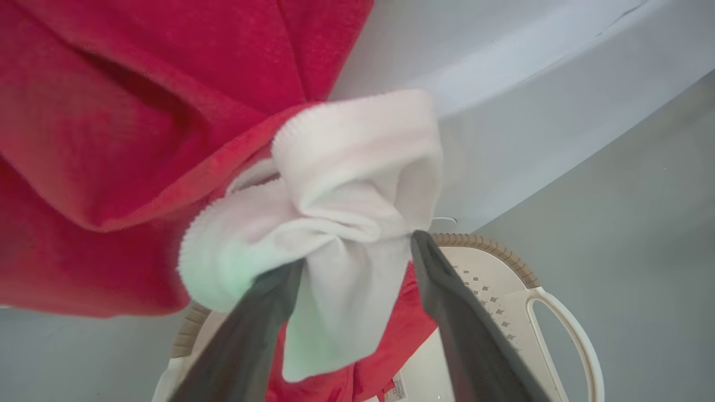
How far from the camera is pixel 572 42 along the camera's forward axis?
0.358 ft

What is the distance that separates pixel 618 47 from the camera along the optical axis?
0.109m

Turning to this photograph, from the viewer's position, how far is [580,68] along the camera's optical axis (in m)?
0.116

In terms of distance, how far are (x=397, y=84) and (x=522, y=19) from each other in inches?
2.12

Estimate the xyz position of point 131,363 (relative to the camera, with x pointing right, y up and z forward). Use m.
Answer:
(-0.238, -0.180, 0.275)

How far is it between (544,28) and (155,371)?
0.421m

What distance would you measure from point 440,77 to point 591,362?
0.221 metres

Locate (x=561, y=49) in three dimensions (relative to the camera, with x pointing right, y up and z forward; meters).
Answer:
(0.086, 0.061, 0.112)

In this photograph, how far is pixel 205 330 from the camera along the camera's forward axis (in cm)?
18.2

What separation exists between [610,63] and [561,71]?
23 mm

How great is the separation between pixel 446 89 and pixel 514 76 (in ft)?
0.097

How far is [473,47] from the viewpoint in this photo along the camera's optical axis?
0.373 feet

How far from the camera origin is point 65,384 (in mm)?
253

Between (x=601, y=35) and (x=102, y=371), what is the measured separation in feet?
1.540

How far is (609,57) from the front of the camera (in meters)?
0.113

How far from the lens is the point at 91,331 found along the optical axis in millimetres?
280

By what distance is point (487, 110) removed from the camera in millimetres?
130

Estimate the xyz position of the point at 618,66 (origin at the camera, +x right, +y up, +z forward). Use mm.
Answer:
(118, 57, 118)
